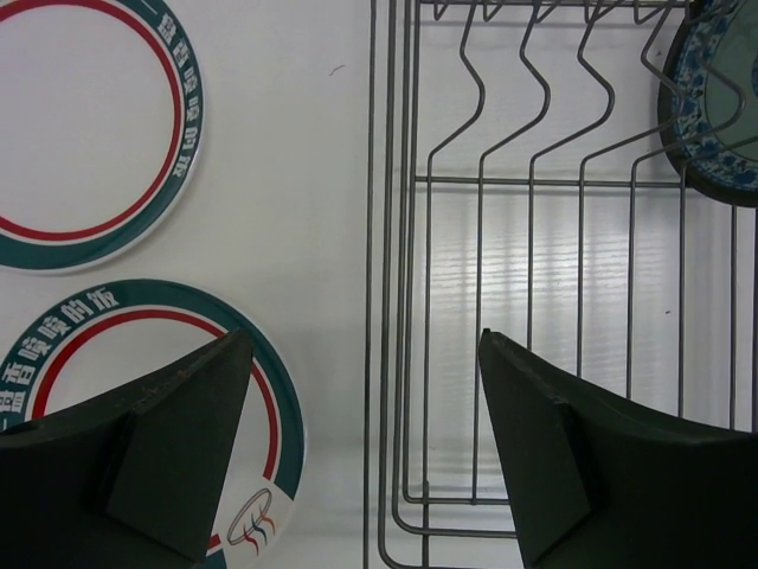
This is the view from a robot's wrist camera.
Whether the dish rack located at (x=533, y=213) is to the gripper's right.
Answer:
yes
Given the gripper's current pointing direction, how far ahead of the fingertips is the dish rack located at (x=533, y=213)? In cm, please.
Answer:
14.3
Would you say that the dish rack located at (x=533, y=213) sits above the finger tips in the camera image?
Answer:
yes
